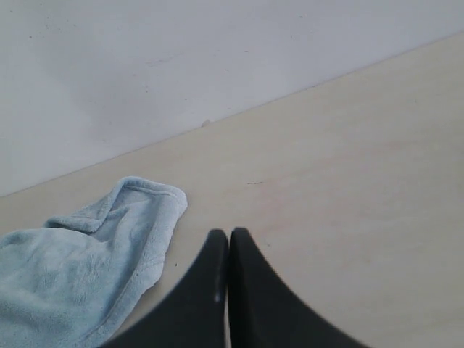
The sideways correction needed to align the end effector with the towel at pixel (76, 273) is 19.7 centimeters to the left.
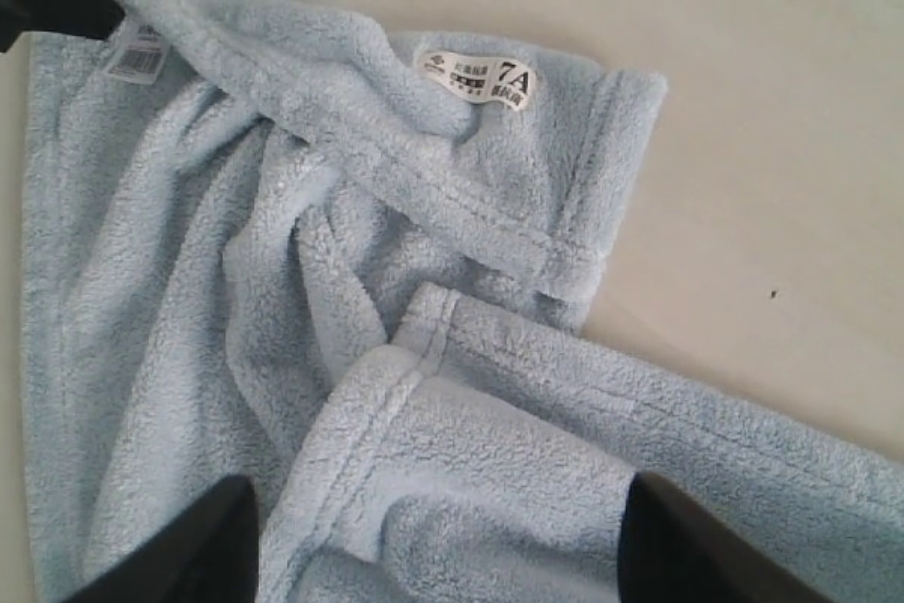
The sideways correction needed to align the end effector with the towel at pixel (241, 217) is 9.1 centimeters to the left.
